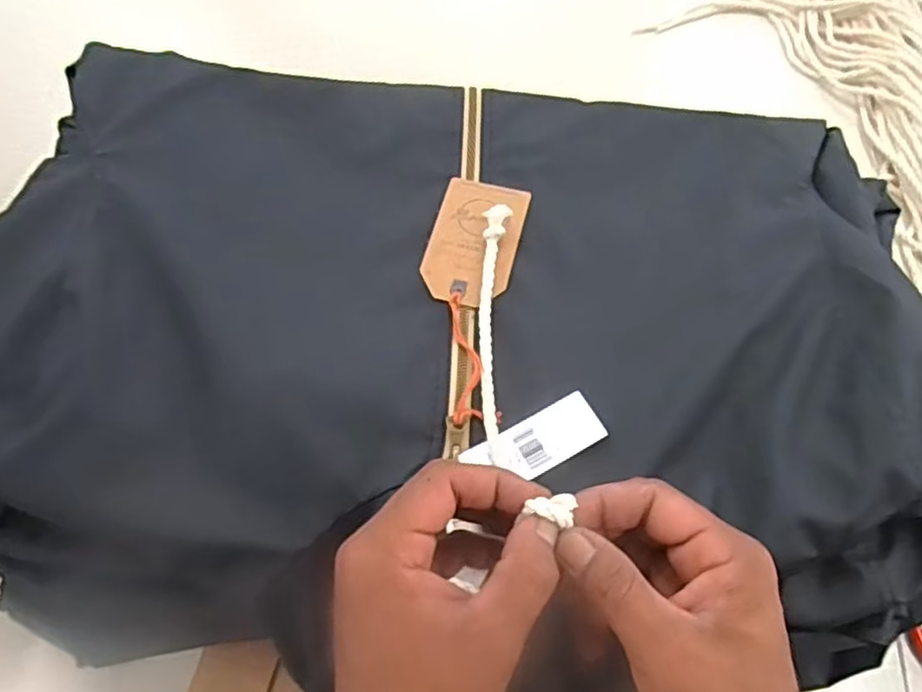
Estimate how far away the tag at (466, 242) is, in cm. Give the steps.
Edge pixels: (493, 185), (461, 305)
Actual size ≈ 8.4 cm
Apparent size = √((493 − 461)² + (305 − 185)²) = 124 px
Focal length ≈ 670 px
Distance from the camera = focal length × actual size ÷ apparent size = 670 × 8.4 ÷ 124 = 45.4 cm
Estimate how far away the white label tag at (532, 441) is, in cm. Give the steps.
Edge pixels: (461, 462), (583, 395)
Actual size ≈ 8.0 cm
Apparent size = √((583 − 461)² + (462 − 395)²) = 139 px
Distance from the camera = focal length × actual size ÷ apparent size = 670 × 8.0 ÷ 139 = 38.6 cm
